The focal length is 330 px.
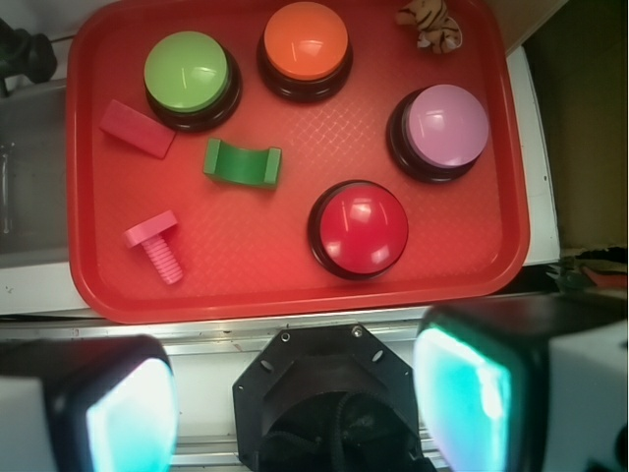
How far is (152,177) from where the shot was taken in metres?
0.285

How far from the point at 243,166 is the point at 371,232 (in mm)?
117

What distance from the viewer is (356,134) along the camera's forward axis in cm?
28.8

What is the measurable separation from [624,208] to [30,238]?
0.525 m

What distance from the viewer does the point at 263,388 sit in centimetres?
26.1

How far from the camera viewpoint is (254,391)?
0.261 meters

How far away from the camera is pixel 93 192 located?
28.5cm

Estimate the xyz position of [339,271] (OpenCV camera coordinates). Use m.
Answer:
(0.034, 0.026, 0.272)

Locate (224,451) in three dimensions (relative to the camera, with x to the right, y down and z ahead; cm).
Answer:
(-6.6, 18.8, 27.9)

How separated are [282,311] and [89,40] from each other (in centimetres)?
30.0

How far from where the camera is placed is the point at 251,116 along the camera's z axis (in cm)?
28.5

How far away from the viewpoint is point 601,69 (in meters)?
0.236

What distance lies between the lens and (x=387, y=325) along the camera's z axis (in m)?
0.278

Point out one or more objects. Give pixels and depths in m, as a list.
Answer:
- bright pink bolt-shaped toy (153, 245): 0.264 m
- toy tiger (431, 24): 0.274 m
- red button (361, 226): 0.258 m
- pink button (444, 129): 0.262 m
- red tray (296, 285): 0.284 m
- green arch block (243, 162): 0.264 m

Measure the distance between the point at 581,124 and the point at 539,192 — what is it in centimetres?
7.1
